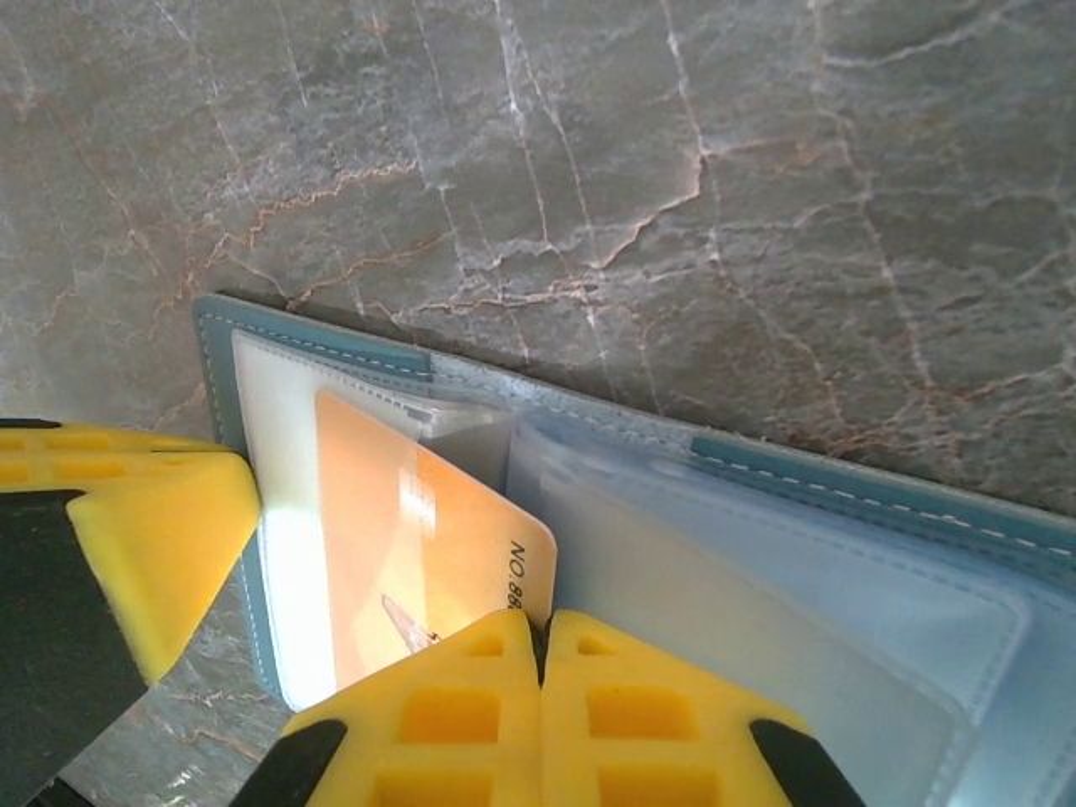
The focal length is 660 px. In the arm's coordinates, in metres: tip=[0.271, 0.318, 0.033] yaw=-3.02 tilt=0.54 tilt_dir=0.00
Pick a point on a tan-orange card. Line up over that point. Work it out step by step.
Tan-orange card: pixel (404, 505)
Going straight down, the gripper lands at: (581, 602)
Offset right in the image ≈ -0.029 m
Offset up in the image ≈ 0.013 m
Image right, in the arm's axes = (cos(yaw), sin(yaw)) = (cos(-3.02), sin(-3.02)) = (-0.993, -0.121)
Image up, in the arm's axes = (-sin(yaw), cos(yaw)) = (0.121, -0.993)
Move = offset right × image right + offset up × image up = -0.029 × (-0.993, -0.121) + 0.013 × (0.121, -0.993) = (0.030, -0.009) m
Target = tip + move = (0.271, 0.318) + (0.030, -0.009) = (0.301, 0.309) m
Length of the move = √(0.030² + (-0.009)²) = 0.031 m
Lined up to begin with (within 0.02 m)? 0.031 ≥ 0.02, so no
